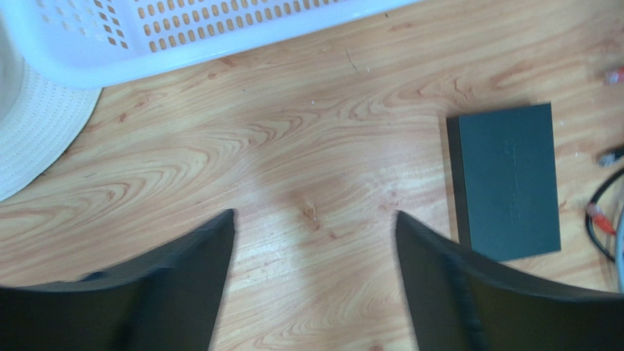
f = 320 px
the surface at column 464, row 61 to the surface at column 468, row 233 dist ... 180mm
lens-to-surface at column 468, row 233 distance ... 325mm
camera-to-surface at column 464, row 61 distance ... 330mm
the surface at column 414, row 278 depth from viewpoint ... 117mm
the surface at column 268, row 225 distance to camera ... 331mm
